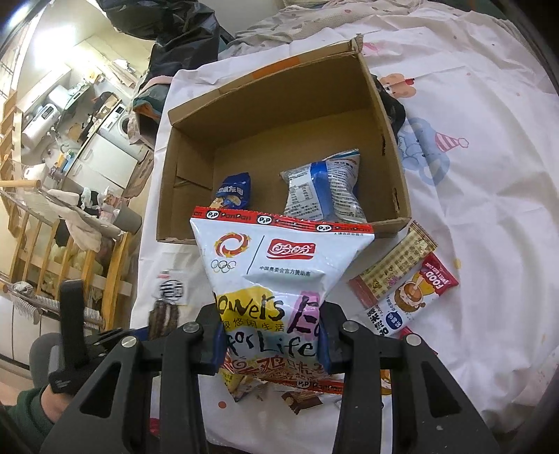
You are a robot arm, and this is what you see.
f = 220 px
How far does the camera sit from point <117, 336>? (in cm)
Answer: 19.7 cm
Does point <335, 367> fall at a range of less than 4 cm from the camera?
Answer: No
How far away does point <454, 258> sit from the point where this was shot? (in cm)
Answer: 15.3 cm
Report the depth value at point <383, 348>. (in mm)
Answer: 66 mm
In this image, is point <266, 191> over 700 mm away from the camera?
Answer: No
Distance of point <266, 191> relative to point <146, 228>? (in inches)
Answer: 12.8 in
